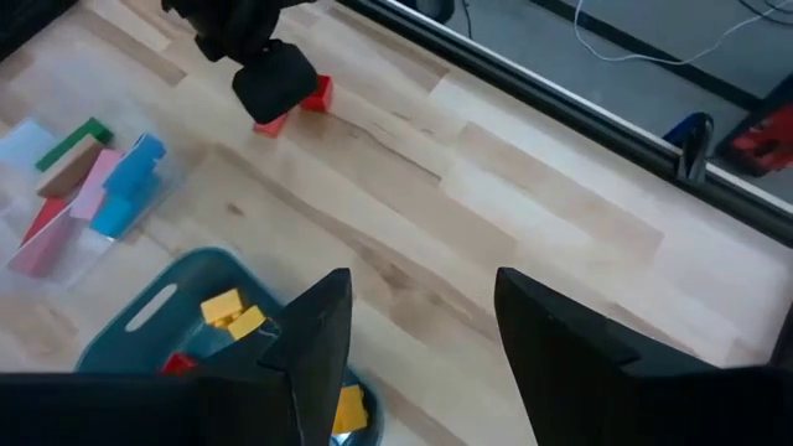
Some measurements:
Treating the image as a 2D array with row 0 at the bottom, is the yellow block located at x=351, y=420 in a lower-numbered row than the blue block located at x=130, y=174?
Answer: yes
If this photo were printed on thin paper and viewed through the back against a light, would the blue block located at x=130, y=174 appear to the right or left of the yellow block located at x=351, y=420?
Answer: right
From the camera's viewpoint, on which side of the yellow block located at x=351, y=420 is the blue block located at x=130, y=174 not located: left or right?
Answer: right
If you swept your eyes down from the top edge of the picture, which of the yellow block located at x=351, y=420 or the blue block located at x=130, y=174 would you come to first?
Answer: the blue block
